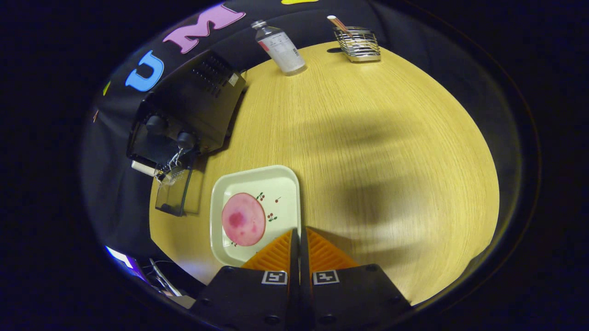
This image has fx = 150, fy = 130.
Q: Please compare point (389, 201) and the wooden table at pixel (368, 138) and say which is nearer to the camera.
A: point (389, 201)
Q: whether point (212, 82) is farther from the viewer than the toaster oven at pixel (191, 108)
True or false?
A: true
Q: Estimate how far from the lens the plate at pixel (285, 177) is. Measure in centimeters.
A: approx. 18.9 cm
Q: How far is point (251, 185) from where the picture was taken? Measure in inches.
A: approx. 8.1 in
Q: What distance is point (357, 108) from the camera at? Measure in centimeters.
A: approx. 18.6 cm
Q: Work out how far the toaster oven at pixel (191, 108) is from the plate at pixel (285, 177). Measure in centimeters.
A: approx. 20.6 cm
